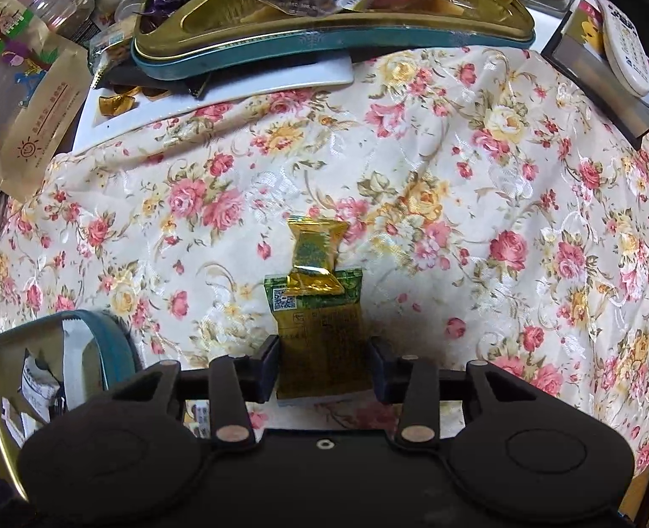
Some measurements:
**Question:** Estimate the distance from the camera to the spot at x=245, y=201. Use a full sentence.
**Answer:** From the viewpoint of this photo, the spot at x=245, y=201 is 18.1 centimeters away.

**Question:** Depth estimate for the spot at x=116, y=346, please. Use a full sentence.
**Answer:** From where the picture was taken, the spot at x=116, y=346 is about 15.8 centimeters away.

**Question:** Give me the range from the camera to the spot at x=199, y=264. Use a full sentence.
**Answer:** The camera's distance to the spot at x=199, y=264 comes out to 18.0 centimeters.

